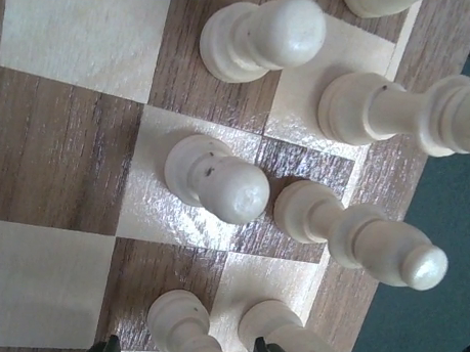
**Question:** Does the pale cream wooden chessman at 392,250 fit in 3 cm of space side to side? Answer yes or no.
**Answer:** yes

